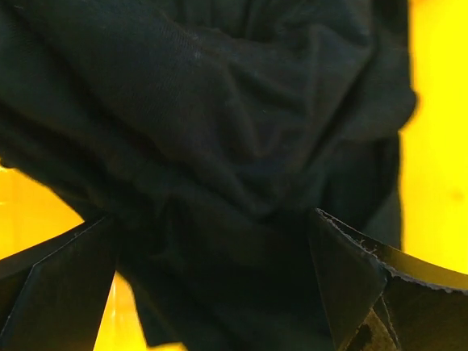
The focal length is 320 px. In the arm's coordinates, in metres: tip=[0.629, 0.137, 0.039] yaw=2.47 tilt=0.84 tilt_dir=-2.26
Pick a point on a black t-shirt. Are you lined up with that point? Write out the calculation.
Black t-shirt: at (211, 120)
Going straight down, the gripper lands at: (214, 215)
Offset right in the image ~ -0.001 m
Offset up in the image ~ 0.040 m
Image right, in the arm's axes = (cos(yaw), sin(yaw)) = (cos(2.47), sin(2.47)) = (-0.783, 0.622)
Image up, in the arm's axes = (-sin(yaw), cos(yaw)) = (-0.622, -0.783)
Move = offset right * image right + offset up * image up = -0.001 * (-0.783, 0.622) + 0.040 * (-0.622, -0.783) = (-0.024, -0.032) m
Target = tip + move = (0.629, 0.137) + (-0.024, -0.032) = (0.605, 0.105) m
Length of the move = sqrt((-0.024)**2 + (-0.032)**2) = 0.040 m
Lined up (within 0.02 m)? 0.040 >= 0.02, so no
